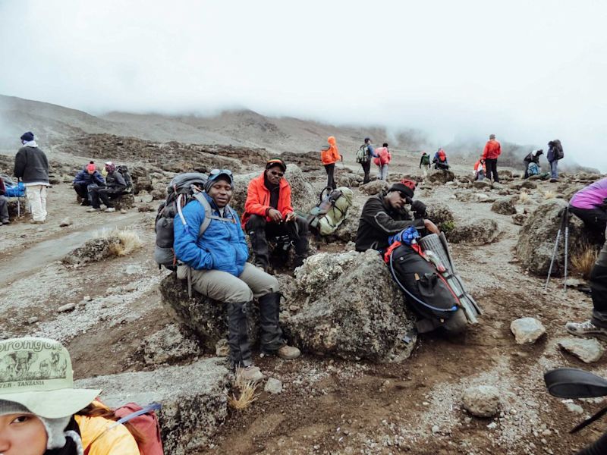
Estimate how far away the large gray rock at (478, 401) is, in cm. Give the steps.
Edges: (461, 401), (500, 402)
True size: about 34.6 cm
Apparent size = sqrt((500 - 461)^2 + (402 - 401)^2) = 39 px
Focal length: about 330 px
Depth = focal length * true size / apparent size = 330 * 34.6 / 39 = 292.8 cm
